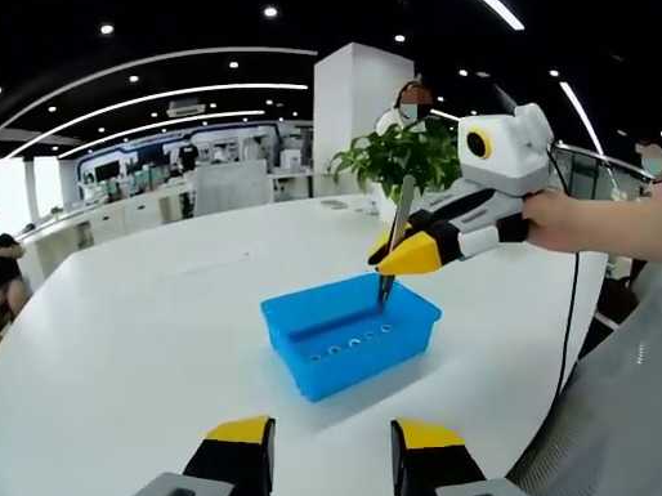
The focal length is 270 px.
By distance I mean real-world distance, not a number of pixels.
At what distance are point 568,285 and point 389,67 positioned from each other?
319.1 centimetres

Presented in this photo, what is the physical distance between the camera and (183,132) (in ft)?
13.601

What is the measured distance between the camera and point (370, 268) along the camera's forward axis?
517mm

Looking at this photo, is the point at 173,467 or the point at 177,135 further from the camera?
the point at 177,135

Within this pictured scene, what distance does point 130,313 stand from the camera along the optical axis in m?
0.360

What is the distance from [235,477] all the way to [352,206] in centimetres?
103.5

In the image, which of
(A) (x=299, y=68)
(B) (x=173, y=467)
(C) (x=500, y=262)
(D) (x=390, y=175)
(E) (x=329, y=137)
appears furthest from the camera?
(A) (x=299, y=68)

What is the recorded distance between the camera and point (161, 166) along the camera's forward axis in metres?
4.133

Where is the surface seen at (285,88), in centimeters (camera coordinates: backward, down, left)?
(-443.4, -303.1, 85.0)

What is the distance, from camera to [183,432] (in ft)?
0.589

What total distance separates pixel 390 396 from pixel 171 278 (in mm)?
469

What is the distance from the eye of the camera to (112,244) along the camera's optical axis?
30.34 inches

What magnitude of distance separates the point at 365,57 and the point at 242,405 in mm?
3336

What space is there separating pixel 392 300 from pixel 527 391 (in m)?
0.211

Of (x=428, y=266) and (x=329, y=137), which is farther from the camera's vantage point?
(x=329, y=137)

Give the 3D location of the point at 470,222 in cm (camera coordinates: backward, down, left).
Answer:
(-18.9, -2.3, -10.6)

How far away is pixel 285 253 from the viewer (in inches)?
23.39

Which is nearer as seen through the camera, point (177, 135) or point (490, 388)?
point (490, 388)

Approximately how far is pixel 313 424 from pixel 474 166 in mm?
272

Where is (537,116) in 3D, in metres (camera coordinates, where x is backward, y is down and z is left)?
(-0.150, -0.112, -0.159)

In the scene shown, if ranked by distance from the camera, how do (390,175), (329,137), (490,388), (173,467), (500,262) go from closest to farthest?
(173,467), (490,388), (500,262), (390,175), (329,137)

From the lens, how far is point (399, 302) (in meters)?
0.336

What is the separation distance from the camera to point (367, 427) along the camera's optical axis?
0.649ft
